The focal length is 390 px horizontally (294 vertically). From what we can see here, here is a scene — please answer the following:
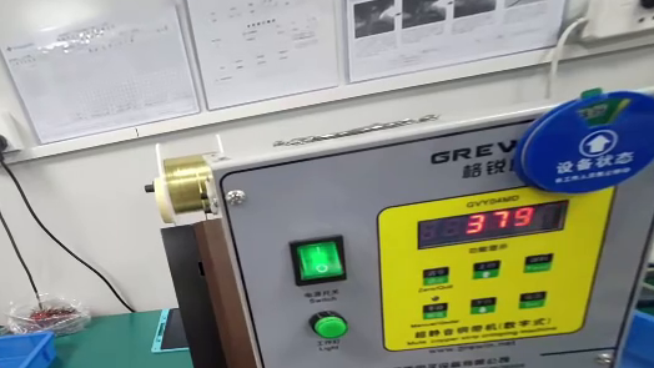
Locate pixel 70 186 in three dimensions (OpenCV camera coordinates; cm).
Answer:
(-44.7, -1.6, 64.3)

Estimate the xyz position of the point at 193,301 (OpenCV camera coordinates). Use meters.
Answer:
(-0.084, 0.102, 0.250)

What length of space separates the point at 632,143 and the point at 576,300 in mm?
100

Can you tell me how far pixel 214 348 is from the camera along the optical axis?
0.24 meters

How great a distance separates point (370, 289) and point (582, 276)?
0.10 meters

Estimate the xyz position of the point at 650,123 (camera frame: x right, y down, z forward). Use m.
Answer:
(0.113, -0.023, 0.220)

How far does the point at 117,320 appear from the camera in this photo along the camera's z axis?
0.67m

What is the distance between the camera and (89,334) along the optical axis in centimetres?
61.4

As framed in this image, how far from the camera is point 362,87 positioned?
775 mm

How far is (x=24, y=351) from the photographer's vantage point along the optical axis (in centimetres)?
50.2

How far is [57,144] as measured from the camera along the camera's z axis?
64.0 centimetres

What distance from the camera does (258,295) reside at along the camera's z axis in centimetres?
19.9

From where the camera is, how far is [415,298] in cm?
22.2

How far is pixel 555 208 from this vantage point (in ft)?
0.76
